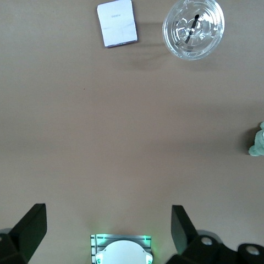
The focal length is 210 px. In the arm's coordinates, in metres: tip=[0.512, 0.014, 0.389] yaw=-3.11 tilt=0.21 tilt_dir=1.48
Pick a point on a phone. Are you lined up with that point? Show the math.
Phone: pixel (117, 22)
Spot straight below the gripper: (123, 107)
Gap right in the image ≈ -0.009 m
Gap up in the image ≈ 0.190 m
Image right, in the arm's axes = (cos(yaw), sin(yaw)) = (cos(-3.11), sin(-3.11)) = (-1.000, -0.032)
Image up, in the arm's axes = (-sin(yaw), cos(yaw)) = (0.032, -1.000)
Move = gap right × image right + gap up × image up = -0.009 × (-1.000, -0.032) + 0.190 × (0.032, -1.000) = (0.015, -0.190) m
Goal = tip + move = (0.512, 0.014) + (0.015, -0.190) = (0.527, -0.176) m
Length of the move = √(0.015² + (-0.190)²) = 0.191 m
Lined up (within 0.02 m)? 0.191 ≥ 0.02, so no
